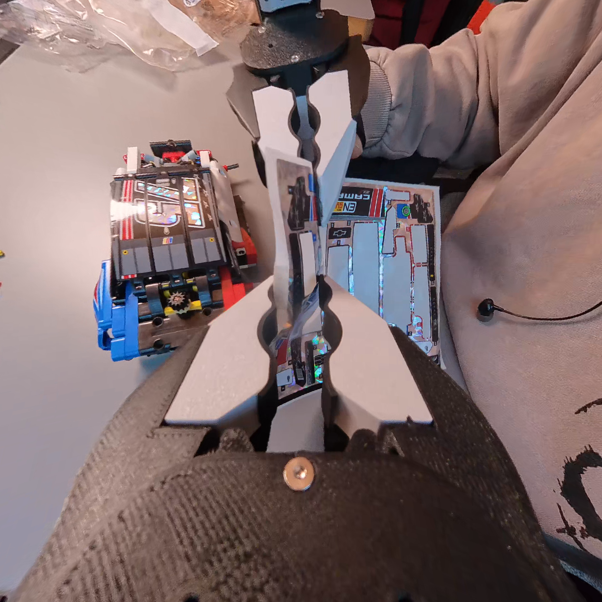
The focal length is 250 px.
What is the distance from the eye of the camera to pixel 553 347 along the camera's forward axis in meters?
0.181

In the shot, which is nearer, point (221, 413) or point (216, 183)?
point (221, 413)

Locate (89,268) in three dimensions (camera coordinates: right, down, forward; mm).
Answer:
(-194, -30, 231)

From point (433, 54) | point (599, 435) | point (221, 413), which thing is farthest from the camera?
point (433, 54)

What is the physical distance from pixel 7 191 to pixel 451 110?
19.04 inches

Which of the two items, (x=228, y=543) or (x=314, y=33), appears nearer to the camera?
(x=228, y=543)

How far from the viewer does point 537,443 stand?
0.181 metres

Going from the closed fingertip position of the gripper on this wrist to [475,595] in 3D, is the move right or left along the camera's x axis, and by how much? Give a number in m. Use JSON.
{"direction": "right", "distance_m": 0.026}

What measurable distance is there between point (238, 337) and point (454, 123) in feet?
1.209

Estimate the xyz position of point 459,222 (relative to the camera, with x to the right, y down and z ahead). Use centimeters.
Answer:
(17.7, -8.7, 28.2)

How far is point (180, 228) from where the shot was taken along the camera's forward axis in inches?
7.12

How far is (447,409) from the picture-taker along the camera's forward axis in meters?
0.066

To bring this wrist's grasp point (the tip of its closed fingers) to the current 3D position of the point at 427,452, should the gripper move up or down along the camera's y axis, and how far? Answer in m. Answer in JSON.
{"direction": "down", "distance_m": 0.049}

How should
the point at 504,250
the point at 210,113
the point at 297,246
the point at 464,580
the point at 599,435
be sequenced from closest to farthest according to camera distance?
the point at 464,580, the point at 297,246, the point at 599,435, the point at 504,250, the point at 210,113

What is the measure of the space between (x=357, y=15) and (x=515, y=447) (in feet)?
2.327

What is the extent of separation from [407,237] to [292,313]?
0.137m

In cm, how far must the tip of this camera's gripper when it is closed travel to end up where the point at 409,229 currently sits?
11.4

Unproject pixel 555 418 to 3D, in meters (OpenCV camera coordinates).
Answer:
(0.176, 0.081, 0.175)

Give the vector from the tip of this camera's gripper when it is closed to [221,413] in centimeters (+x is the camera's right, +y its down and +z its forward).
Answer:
(-2.0, 4.3, -8.8)

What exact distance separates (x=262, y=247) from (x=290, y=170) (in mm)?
157

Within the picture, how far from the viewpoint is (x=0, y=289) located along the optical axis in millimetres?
213

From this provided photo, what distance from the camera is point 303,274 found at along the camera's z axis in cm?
12.2

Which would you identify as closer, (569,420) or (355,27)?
(569,420)

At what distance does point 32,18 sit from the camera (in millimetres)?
362

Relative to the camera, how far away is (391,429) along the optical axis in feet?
0.205

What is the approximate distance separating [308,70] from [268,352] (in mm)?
186

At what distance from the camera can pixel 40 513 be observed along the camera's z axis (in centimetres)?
15.7
